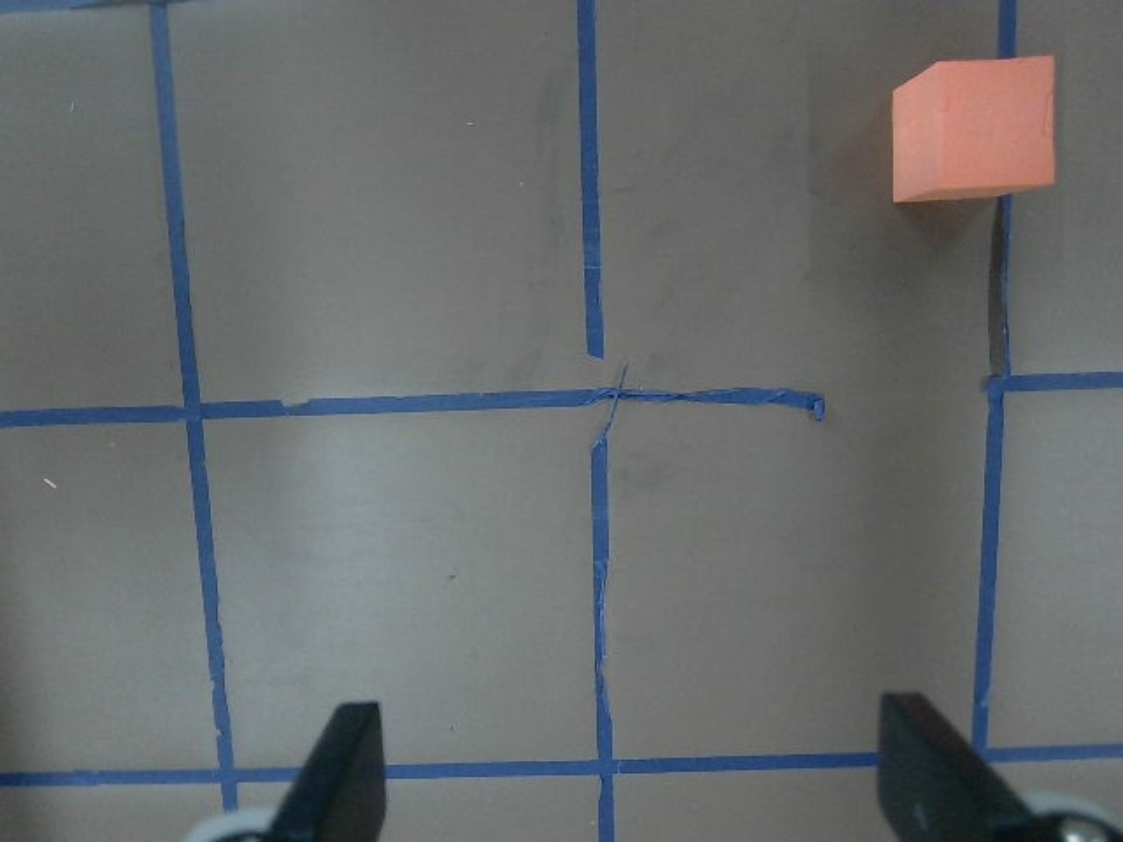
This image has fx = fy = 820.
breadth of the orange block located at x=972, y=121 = 7.7 centimeters.
